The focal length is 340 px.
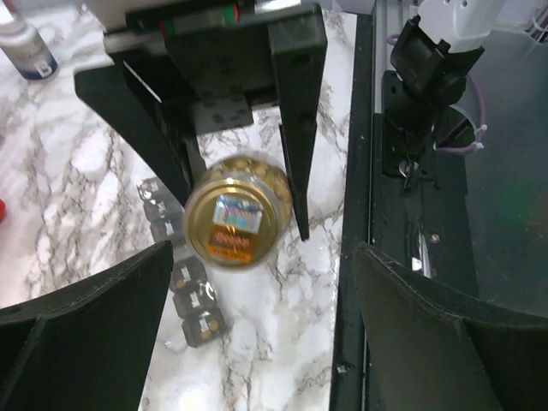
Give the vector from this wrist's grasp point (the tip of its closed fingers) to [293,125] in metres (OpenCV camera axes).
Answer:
(0.014, -0.058, 0.008)

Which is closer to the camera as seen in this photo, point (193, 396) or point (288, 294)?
point (193, 396)

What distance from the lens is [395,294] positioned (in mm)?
100

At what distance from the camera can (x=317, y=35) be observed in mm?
121

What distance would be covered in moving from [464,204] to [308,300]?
0.793ft

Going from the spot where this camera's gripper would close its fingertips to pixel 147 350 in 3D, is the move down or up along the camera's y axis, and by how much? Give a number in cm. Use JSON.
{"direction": "down", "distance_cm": 3.2}

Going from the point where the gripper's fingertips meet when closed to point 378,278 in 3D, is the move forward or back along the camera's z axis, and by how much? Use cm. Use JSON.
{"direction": "back", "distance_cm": 3.3}

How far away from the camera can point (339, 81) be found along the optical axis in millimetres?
524

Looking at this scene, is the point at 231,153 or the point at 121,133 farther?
the point at 231,153

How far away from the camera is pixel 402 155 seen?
1.492ft

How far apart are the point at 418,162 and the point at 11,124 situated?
1.804 feet

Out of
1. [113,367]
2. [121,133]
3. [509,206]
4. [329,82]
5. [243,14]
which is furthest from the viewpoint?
[329,82]

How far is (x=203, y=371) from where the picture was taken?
0.33 m

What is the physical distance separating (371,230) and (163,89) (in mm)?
311

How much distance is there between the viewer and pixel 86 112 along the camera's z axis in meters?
0.46

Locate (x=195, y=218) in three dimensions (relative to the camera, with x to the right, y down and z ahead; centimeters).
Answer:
(-3.3, 0.4, 13.7)

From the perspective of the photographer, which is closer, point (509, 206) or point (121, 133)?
point (121, 133)

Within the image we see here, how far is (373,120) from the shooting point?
0.49 meters

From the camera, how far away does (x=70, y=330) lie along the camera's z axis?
0.08 metres

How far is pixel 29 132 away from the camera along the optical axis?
442mm

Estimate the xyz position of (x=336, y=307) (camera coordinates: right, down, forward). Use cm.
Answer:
(6.5, 10.6, 36.3)

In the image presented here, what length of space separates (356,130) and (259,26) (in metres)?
0.38

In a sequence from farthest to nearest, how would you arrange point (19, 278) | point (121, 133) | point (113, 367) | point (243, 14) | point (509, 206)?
point (509, 206)
point (19, 278)
point (121, 133)
point (243, 14)
point (113, 367)

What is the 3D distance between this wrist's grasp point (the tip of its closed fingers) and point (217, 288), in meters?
0.23

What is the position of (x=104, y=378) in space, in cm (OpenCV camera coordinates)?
(-4.7, 4.7, 9.1)

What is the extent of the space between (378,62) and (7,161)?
1.822 feet

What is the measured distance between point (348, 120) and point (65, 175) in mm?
386
